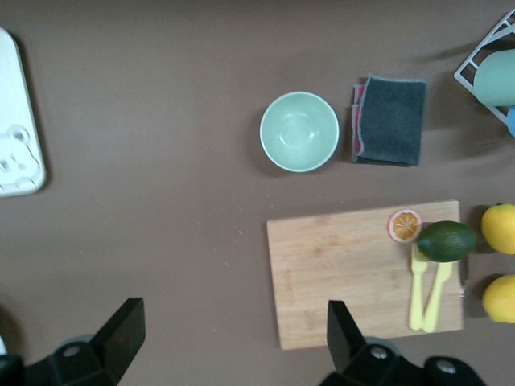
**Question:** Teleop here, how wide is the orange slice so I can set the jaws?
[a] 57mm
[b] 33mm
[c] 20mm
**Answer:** a

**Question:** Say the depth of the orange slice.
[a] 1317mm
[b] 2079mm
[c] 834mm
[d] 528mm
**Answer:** d

